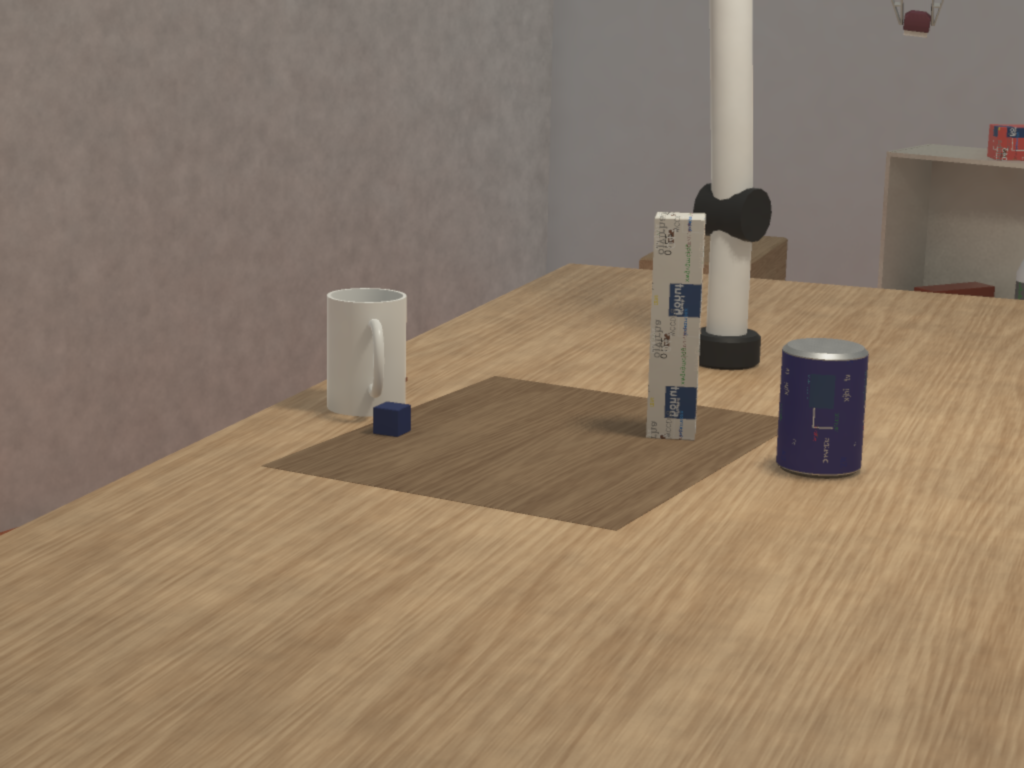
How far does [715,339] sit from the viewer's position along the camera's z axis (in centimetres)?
202.7

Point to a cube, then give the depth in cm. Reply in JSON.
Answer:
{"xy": [391, 419], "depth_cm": 172.6}

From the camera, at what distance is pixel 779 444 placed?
1646 millimetres

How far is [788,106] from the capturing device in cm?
530.7

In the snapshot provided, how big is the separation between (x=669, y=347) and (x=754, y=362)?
0.340m

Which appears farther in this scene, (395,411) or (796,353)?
(395,411)

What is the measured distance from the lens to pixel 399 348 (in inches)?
71.14

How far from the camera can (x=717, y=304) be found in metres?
2.033

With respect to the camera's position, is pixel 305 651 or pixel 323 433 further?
pixel 323 433

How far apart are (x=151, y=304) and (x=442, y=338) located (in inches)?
97.99

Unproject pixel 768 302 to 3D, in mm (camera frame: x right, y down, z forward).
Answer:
(329, -105, 2423)

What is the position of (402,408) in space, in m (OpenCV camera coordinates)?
(-0.100, 0.022, 1.730)

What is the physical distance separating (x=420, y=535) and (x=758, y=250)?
1730mm

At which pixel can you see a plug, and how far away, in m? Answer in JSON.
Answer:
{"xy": [916, 23], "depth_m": 2.238}

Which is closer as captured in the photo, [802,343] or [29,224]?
[802,343]

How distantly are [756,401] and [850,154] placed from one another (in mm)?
3460

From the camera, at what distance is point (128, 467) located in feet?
14.891

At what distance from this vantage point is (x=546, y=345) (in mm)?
2136

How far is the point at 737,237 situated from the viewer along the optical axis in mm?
2007
